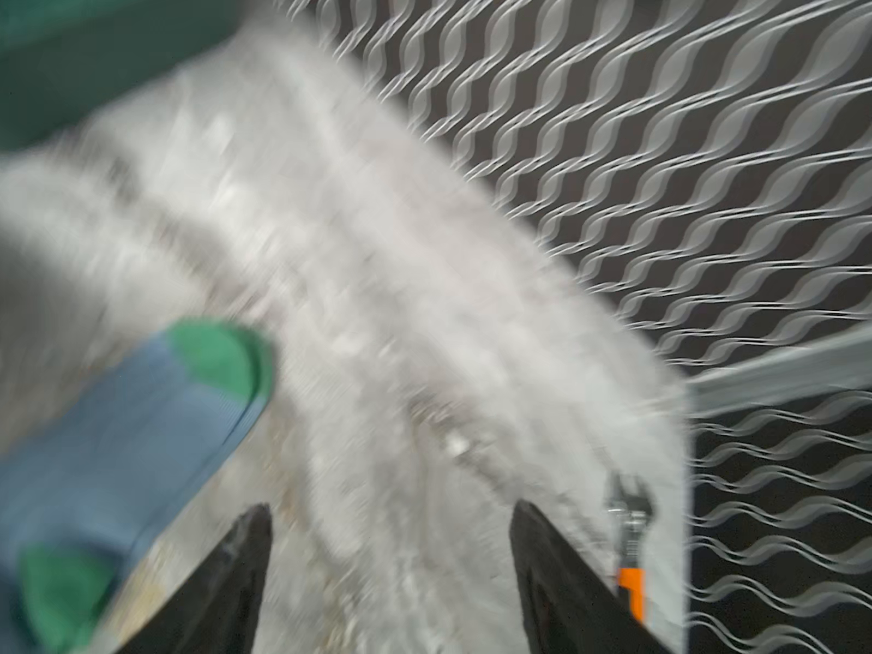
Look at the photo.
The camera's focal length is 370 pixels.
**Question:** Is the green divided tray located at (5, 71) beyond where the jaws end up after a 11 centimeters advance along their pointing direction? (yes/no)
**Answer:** yes

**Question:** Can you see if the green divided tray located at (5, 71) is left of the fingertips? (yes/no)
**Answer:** yes

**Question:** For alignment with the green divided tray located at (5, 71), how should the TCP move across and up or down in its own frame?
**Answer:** left by 23.6 centimeters and up by 11.4 centimeters

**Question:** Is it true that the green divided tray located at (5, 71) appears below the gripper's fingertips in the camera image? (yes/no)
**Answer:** no

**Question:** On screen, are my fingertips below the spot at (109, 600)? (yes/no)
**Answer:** no

